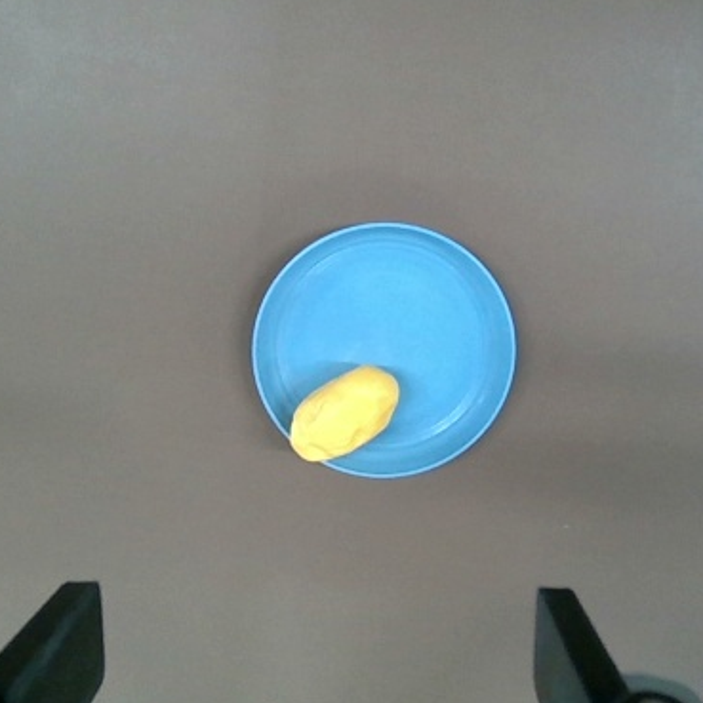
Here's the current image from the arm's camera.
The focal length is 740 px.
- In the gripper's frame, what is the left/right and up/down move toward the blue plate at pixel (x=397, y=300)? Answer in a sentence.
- Shift 32 millimeters to the right and 38 millimeters up.
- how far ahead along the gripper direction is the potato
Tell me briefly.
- The potato: 363 millimeters.
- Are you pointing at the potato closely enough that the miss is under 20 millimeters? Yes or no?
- No
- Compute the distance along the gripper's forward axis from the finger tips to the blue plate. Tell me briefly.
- Still 408 millimeters.
